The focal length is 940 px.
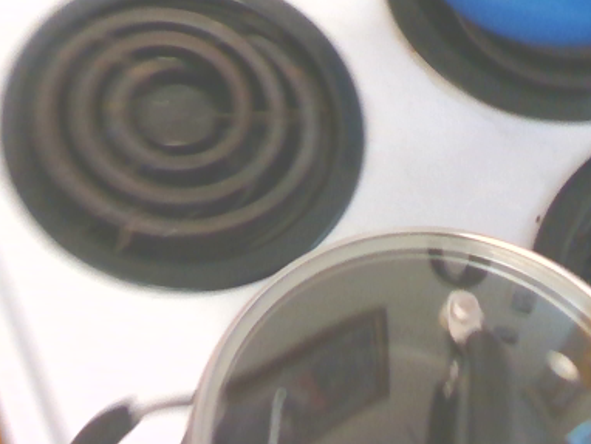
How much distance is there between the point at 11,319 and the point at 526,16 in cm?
28.5

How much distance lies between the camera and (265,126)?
0.464 m

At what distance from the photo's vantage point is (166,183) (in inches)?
17.58

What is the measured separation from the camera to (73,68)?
0.461m

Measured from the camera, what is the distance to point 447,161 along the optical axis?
18.89 inches

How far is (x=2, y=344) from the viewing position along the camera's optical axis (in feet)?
1.368

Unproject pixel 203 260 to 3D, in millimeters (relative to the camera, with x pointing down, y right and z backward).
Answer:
(18, -43, -440)

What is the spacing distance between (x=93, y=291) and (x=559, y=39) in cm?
26.0

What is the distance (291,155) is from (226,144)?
32mm

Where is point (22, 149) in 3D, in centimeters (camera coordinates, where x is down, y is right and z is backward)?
(-3.5, -13.1, -44.5)

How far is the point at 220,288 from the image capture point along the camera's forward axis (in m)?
0.436

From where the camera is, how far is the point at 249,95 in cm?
47.0

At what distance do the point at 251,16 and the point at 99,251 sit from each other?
5.91 inches

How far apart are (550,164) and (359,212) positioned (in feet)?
0.334

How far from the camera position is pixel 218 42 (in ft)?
1.570

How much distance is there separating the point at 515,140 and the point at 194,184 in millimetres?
167

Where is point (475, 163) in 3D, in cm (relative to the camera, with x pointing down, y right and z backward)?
(-3.0, 9.1, -48.1)

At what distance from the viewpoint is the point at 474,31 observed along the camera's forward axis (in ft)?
1.604
